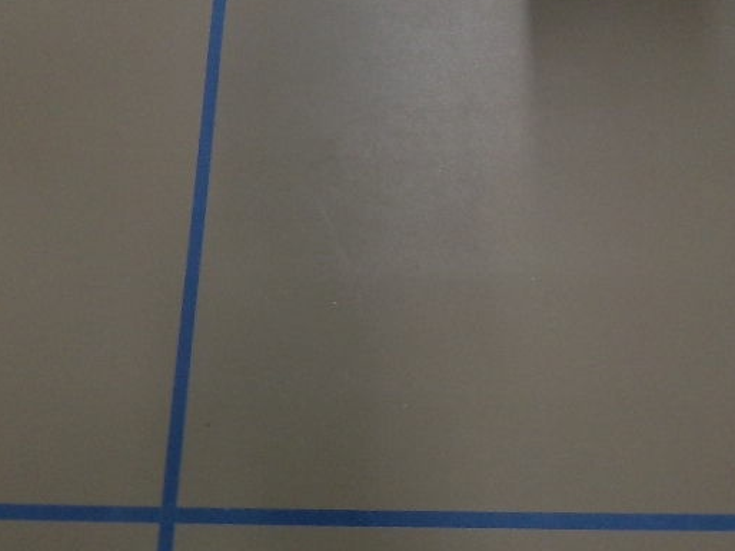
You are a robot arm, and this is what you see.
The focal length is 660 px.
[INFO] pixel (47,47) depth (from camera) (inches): 19.8
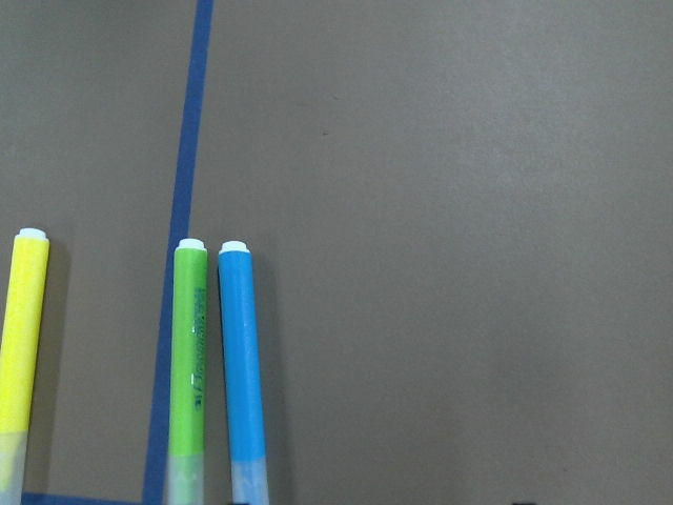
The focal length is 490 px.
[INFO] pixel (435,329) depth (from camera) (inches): 8.9
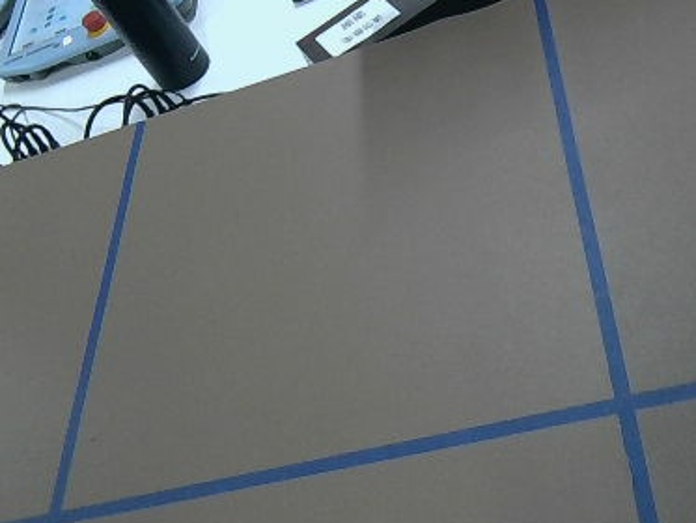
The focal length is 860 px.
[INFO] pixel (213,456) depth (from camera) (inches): 23.3
